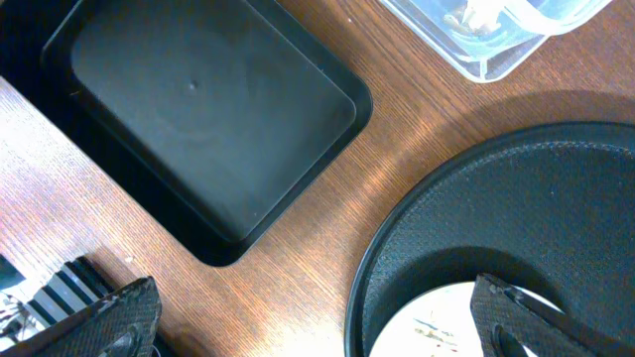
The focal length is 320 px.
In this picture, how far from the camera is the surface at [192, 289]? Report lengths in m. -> ~0.301 m
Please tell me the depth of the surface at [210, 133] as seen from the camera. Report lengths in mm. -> ~284 mm
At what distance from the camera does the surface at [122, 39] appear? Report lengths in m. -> ~0.281 m
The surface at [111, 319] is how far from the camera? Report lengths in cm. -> ~7.4 cm
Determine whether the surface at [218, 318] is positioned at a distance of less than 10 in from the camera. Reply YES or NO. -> NO
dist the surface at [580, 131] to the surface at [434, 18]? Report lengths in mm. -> ~149 mm
